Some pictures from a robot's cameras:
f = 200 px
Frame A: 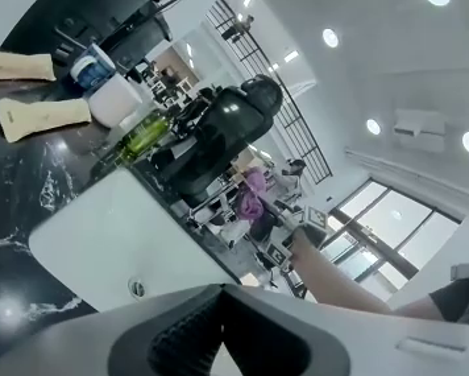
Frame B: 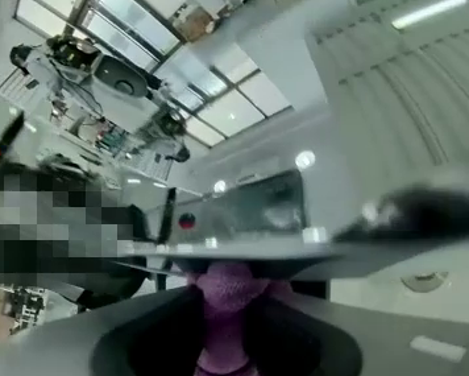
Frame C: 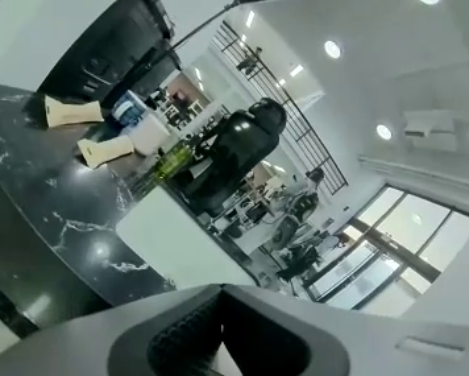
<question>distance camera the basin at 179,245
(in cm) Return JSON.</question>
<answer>{"value_cm": 51.6}</answer>
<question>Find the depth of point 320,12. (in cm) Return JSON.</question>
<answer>{"value_cm": 365.2}</answer>
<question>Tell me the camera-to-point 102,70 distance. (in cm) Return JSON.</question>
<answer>{"value_cm": 90.7}</answer>
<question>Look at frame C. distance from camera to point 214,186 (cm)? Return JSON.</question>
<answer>{"value_cm": 115.4}</answer>
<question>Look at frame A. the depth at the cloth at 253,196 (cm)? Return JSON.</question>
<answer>{"value_cm": 47.5}</answer>
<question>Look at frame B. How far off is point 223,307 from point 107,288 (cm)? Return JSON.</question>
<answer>{"value_cm": 59.3}</answer>
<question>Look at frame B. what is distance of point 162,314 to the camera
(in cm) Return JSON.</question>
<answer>{"value_cm": 6.6}</answer>
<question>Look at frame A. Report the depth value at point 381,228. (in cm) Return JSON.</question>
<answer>{"value_cm": 473.2}</answer>
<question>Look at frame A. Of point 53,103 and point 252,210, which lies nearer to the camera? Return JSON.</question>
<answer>{"value": "point 53,103"}</answer>
